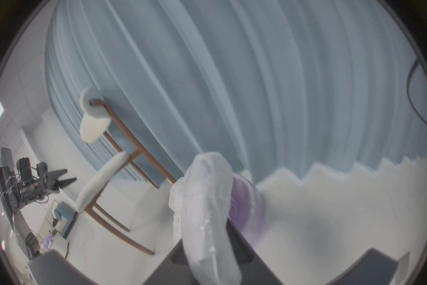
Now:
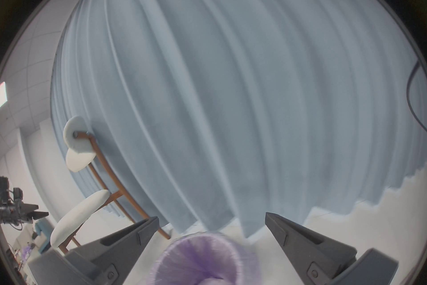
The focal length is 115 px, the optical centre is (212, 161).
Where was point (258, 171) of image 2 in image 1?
[265, 120]
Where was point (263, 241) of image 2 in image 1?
[269, 191]
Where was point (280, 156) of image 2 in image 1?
[285, 107]
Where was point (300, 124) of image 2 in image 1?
[302, 78]
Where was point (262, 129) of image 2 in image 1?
[268, 82]
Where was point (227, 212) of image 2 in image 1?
[237, 162]
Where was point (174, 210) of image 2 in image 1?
[189, 163]
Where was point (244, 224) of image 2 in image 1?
[253, 170]
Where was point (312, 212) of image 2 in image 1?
[314, 166]
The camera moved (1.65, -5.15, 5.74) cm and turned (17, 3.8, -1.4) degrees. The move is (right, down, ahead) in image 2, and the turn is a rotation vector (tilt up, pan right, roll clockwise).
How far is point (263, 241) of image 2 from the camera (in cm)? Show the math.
In image 1: (269, 191)
Lens distortion: too large to triangulate
Depth: about 38.7 cm
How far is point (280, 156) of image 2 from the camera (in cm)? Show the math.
In image 1: (285, 107)
Lens distortion: too large to triangulate
Depth: about 30.7 cm
